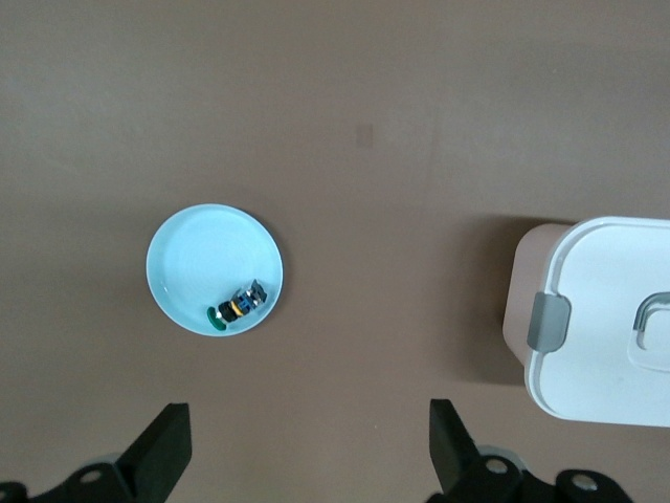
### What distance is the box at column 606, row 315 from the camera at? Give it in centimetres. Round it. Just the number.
43

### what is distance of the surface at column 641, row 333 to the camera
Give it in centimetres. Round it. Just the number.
43

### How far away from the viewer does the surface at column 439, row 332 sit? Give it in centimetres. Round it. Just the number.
59

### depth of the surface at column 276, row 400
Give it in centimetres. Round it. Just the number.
61

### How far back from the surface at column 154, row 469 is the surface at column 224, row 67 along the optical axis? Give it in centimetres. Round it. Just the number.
39

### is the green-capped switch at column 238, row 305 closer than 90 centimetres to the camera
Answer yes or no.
Yes

